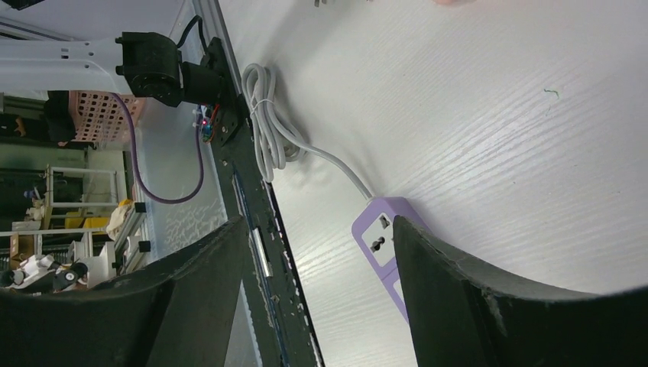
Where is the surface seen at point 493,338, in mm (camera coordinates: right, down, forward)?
(32, 29, 61)

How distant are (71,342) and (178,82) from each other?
0.483 metres

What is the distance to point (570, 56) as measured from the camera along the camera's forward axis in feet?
0.687

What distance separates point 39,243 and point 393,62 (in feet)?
14.900

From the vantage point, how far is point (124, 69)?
429 mm

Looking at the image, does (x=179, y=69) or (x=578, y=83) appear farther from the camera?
(x=179, y=69)

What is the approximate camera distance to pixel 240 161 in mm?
504

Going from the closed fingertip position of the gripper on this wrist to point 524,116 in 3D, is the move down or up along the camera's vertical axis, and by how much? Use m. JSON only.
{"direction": "up", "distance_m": 0.064}

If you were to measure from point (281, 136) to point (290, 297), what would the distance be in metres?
0.196

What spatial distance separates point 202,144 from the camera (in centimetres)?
60.9

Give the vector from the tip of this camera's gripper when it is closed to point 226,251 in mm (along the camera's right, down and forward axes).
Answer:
(-32, 7, -33)

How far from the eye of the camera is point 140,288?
7.0 centimetres

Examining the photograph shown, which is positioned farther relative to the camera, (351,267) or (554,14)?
(351,267)

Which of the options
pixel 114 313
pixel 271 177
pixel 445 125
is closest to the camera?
pixel 114 313

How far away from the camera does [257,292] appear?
453 mm

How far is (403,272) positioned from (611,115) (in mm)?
172

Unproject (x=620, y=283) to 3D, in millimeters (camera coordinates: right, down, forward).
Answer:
(171, 57, 188)

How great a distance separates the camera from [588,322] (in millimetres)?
43

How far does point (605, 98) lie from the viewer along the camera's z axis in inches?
7.72

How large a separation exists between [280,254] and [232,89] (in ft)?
0.911

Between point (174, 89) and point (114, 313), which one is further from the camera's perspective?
point (174, 89)

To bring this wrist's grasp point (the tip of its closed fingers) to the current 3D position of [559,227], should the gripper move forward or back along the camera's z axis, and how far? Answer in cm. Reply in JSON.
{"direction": "forward", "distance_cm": 6.1}

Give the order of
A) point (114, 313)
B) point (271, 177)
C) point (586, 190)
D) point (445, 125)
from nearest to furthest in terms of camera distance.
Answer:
point (114, 313)
point (586, 190)
point (445, 125)
point (271, 177)

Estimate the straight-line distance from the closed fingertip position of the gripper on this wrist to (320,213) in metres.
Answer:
0.225

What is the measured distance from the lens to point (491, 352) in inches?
2.48

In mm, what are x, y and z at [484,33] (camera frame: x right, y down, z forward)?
(123, -115, 249)

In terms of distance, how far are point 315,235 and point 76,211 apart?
4.740 m
